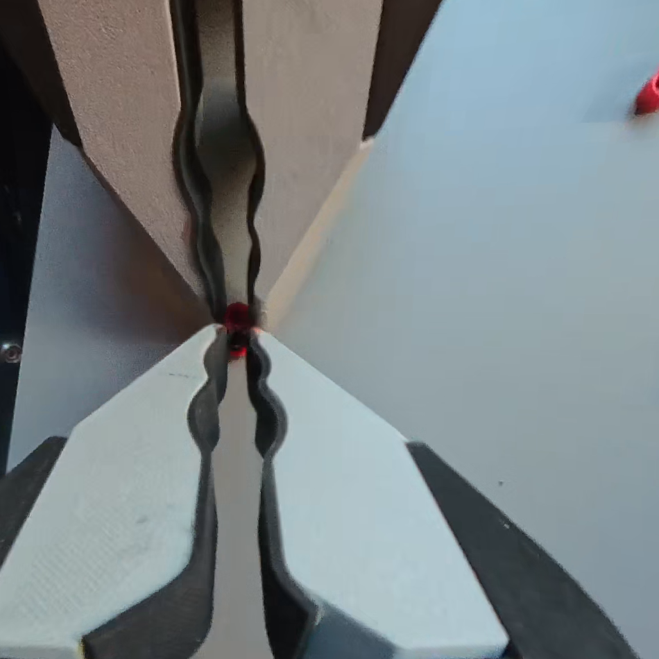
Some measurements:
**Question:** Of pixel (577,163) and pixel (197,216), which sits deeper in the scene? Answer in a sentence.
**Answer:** Pixel (577,163) is further away.

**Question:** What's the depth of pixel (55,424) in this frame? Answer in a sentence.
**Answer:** Its depth is about 0.165 metres.

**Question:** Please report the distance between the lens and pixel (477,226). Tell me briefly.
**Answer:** Approximately 0.166 metres.

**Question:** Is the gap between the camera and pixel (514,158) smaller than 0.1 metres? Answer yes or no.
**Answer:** no

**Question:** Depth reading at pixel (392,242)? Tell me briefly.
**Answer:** Depth: 0.167 metres.

